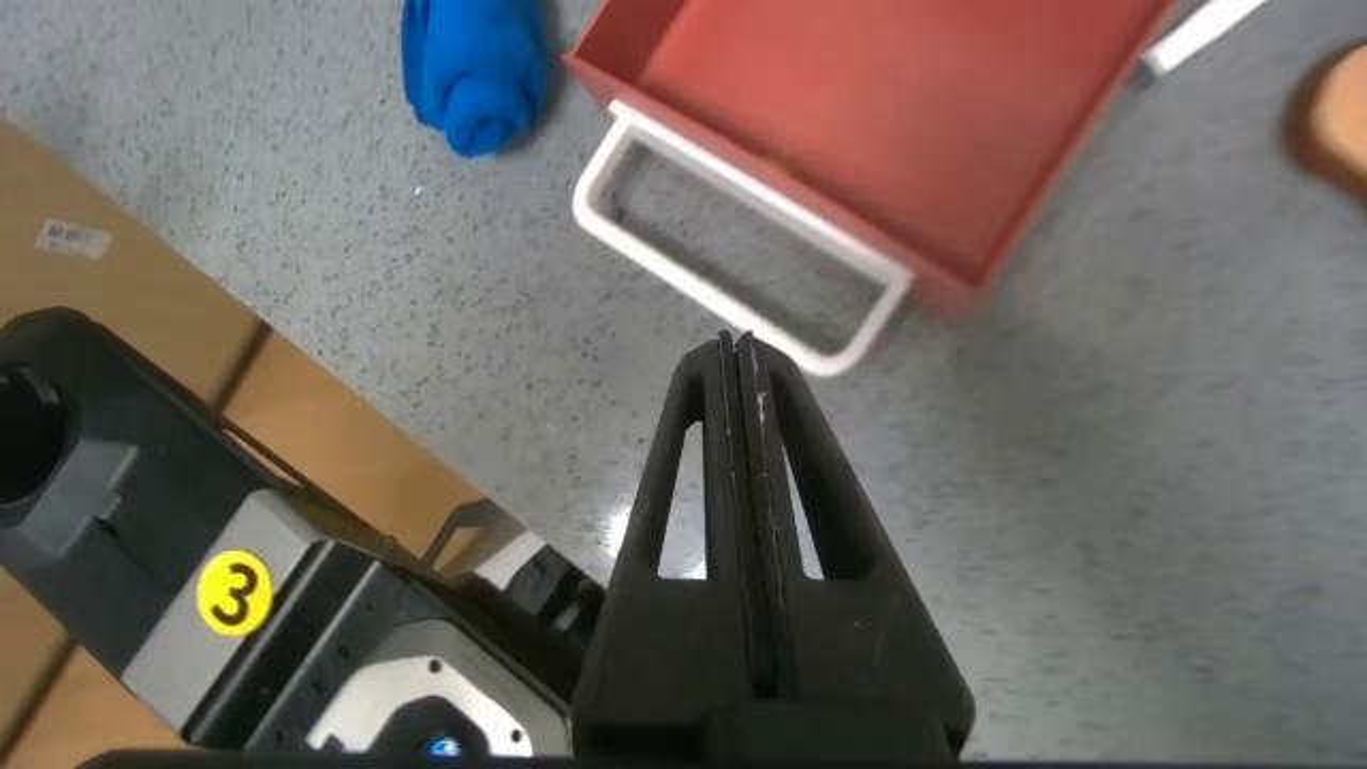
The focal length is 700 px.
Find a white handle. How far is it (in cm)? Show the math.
Position in the image: (633, 129)
Edges: (590, 162), (879, 332)
Span in pixels = √((879 - 590)² + (332 - 162)²) = 335 px
True span ≈ 14.9 cm
Distance = focal length · true span / span in pixels = 700 · 14.9 / 335 = 31.1 cm
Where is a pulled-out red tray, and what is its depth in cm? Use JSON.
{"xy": [900, 114], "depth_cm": 32.3}
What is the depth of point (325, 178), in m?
0.388
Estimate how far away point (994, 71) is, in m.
0.315
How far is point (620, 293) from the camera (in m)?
0.347
